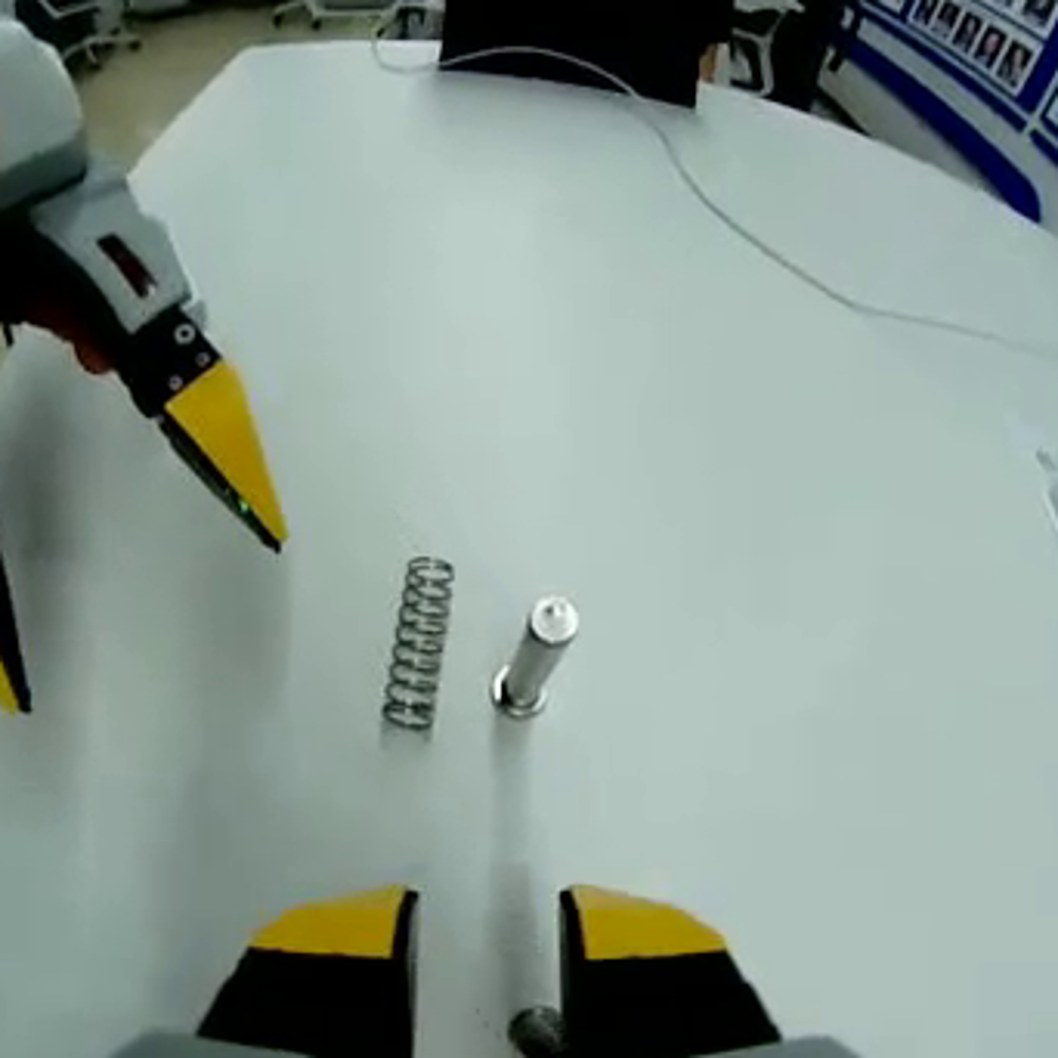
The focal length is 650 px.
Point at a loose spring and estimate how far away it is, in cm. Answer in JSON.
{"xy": [422, 641], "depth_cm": 19.5}
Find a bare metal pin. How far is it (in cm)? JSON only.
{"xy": [536, 660], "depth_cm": 15.8}
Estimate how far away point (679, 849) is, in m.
0.18
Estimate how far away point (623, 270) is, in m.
0.30
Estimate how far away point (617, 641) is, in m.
0.21
